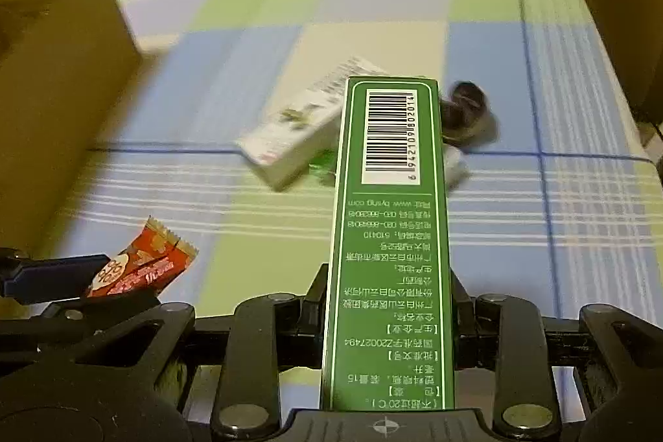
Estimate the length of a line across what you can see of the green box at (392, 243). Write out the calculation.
True size ≈ 2.7 cm
Edge pixels: (332, 243), (447, 243)
Size in the image = 447 − 332 = 115 px
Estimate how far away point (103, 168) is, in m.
0.380
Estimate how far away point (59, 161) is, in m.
0.353
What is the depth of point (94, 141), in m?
0.403
